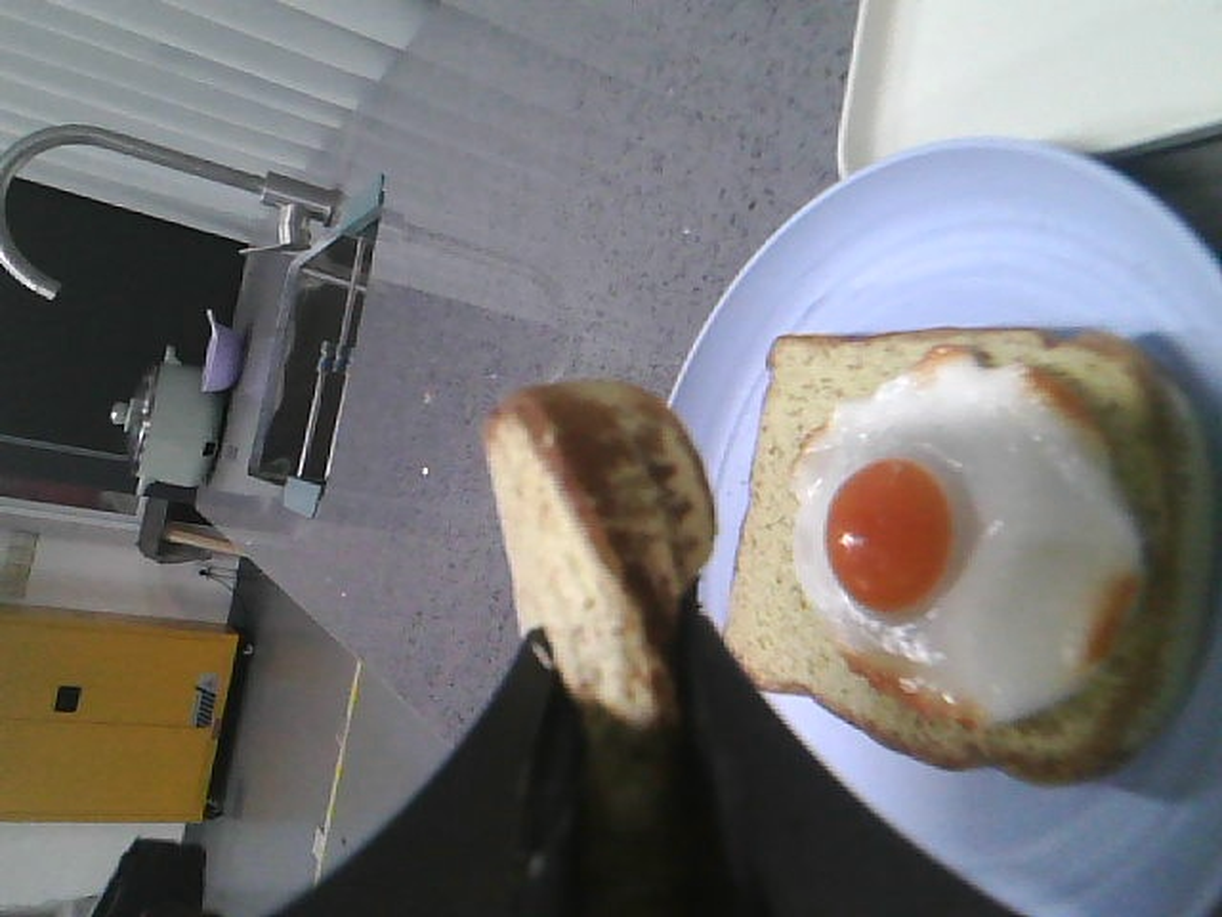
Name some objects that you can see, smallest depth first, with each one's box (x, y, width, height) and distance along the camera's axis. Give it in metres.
1. toast slice: [485, 382, 244, 535], 0.098 m
2. toast slice: [726, 329, 485, 454], 0.197 m
3. fried egg: [792, 348, 352, 376], 0.217 m
4. white tray: [838, 0, 384, 176], 0.250 m
5. white plate: [672, 139, 550, 778], 0.253 m
6. metal faucet: [0, 124, 340, 176], 1.195 m
7. silver metal pot: [111, 348, 112, 145], 1.751 m

